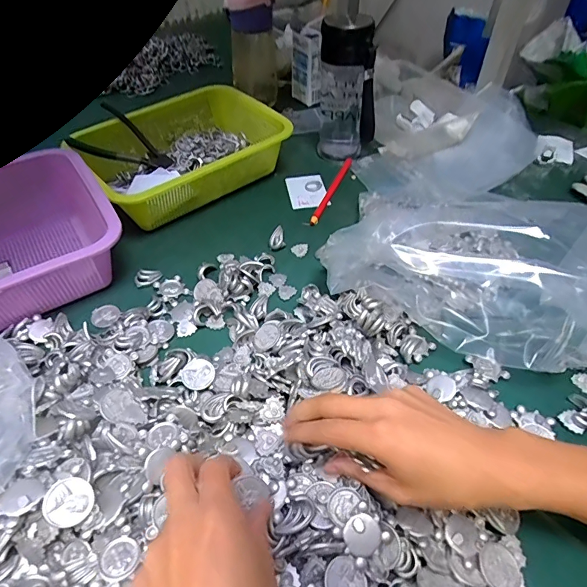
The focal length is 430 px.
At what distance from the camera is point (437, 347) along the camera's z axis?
16.34 inches

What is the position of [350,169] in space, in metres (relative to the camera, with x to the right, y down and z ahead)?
(0.086, -0.187, 0.646)

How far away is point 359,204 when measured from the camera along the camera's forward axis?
0.576 metres

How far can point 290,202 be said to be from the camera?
1.945 feet

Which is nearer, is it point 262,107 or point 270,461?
point 270,461

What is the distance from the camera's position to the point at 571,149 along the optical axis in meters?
0.669

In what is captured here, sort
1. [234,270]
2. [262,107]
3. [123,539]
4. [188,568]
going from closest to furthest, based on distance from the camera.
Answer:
[188,568] < [123,539] < [234,270] < [262,107]

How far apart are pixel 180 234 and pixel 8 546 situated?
1.205 feet

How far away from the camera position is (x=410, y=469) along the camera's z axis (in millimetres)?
251

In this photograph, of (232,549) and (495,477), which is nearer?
(232,549)

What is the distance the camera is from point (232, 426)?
1.129 feet

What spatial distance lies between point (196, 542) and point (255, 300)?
0.932 ft

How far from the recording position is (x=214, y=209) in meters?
0.584

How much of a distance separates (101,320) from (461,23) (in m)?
2.333

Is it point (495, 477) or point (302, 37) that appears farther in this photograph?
point (302, 37)

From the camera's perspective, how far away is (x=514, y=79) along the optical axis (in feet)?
5.634

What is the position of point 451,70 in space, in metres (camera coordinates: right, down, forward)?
(0.783, -1.102, 2.116)

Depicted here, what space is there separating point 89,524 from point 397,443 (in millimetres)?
209

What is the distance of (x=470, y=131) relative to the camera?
644 mm

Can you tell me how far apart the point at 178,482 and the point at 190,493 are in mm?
11

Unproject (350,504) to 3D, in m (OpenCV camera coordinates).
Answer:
(0.039, 0.145, 0.294)

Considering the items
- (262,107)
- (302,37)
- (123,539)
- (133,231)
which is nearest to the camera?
(123,539)

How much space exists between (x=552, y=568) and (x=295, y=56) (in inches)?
30.87
